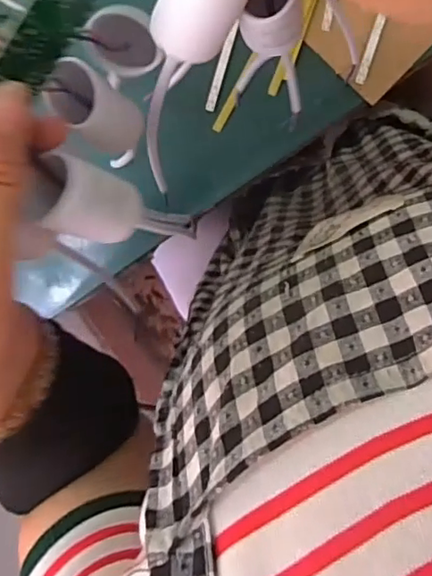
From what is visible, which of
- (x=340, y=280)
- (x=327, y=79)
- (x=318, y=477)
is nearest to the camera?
(x=318, y=477)

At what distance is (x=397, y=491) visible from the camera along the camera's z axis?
0.664ft

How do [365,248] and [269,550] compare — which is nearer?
[269,550]

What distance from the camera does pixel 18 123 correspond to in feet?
0.60

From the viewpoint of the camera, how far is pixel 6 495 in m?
0.37

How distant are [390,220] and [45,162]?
0.15 m

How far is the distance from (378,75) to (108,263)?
0.788 feet

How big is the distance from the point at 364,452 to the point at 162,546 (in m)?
0.09

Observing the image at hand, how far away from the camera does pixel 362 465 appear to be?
0.21m

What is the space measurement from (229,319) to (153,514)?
8.2 centimetres

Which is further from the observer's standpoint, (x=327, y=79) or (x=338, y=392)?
(x=327, y=79)

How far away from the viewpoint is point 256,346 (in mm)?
248

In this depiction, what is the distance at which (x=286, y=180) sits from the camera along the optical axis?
0.48 m

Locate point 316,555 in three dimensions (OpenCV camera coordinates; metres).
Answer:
(0.035, 0.086, 0.208)

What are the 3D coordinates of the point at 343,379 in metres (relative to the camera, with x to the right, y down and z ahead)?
(0.049, 0.032, 0.222)

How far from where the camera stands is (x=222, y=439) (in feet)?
0.78

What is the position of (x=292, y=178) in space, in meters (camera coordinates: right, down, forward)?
(0.067, -0.097, 0.483)

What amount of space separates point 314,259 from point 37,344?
0.13 m

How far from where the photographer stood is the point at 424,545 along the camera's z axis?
7.52 inches

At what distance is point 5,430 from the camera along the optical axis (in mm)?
273

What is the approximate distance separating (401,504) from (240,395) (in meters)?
0.07

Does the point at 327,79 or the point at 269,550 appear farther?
the point at 327,79

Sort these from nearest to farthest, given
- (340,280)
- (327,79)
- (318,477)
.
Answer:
(318,477), (340,280), (327,79)
